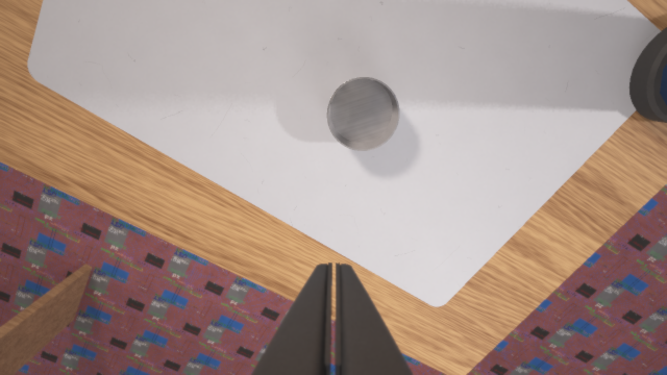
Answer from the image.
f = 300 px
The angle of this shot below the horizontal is 69°.
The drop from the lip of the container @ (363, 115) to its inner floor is 28 mm.
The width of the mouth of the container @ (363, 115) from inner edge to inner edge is 59 mm.
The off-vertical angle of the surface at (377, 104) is 90°.
